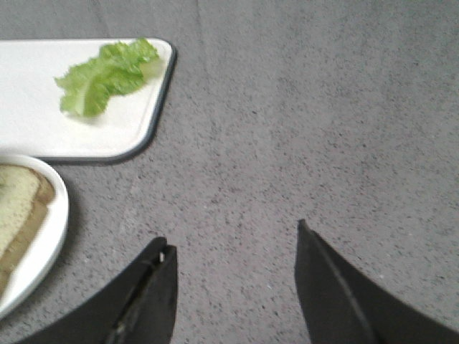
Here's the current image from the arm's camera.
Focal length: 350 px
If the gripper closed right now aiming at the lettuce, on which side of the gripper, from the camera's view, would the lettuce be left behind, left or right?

left

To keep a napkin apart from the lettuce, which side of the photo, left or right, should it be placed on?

right

